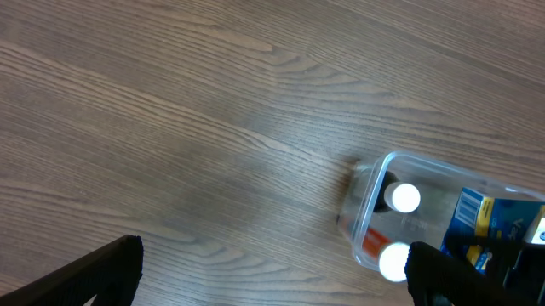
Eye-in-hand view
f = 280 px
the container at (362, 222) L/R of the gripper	Right
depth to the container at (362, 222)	294 millimetres
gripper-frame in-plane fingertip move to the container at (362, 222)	Right 95 millimetres and down 123 millimetres
